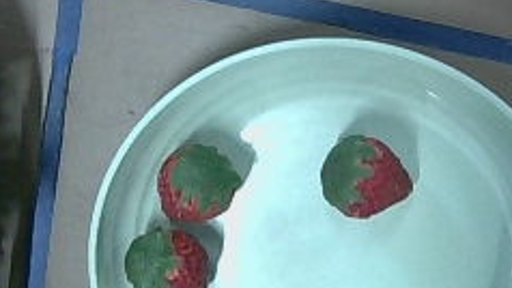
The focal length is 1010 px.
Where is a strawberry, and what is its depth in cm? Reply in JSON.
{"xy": [366, 179], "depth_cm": 37.5}
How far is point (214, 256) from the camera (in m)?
0.419
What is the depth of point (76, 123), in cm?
41.8
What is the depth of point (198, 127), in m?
0.394
